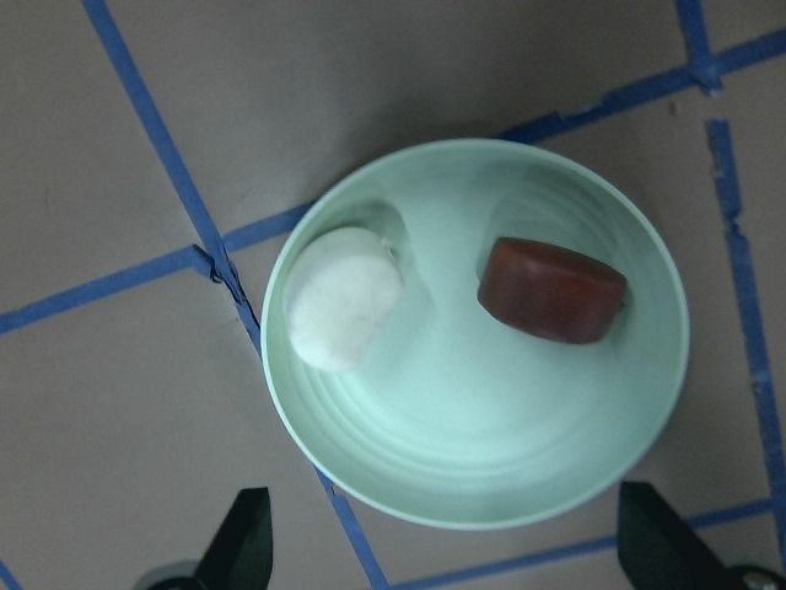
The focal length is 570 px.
Relative to the end effector, the plate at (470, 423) falls on the right.
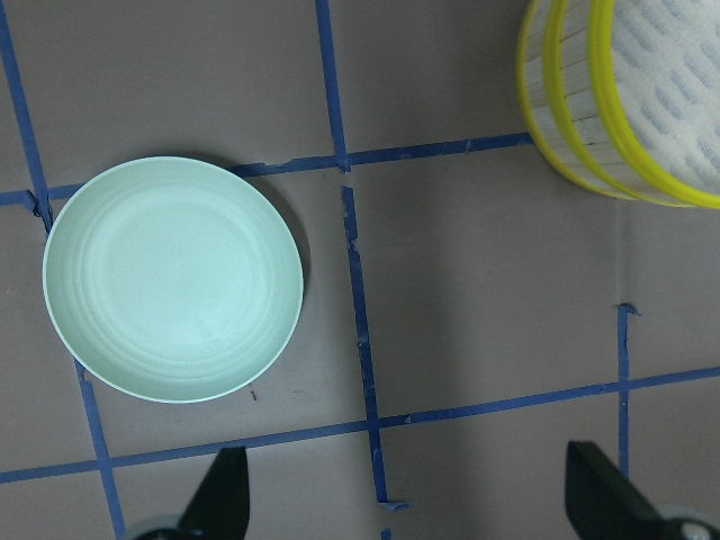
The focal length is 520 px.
Relative to the end effector, the plate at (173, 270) falls on the left.
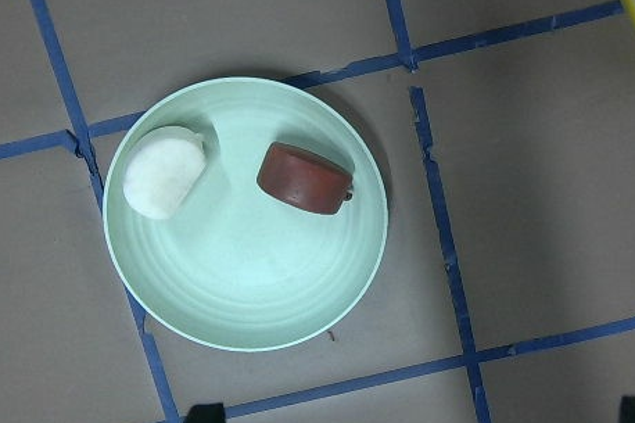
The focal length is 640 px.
Relative to the end effector, the plate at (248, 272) falls on the left.
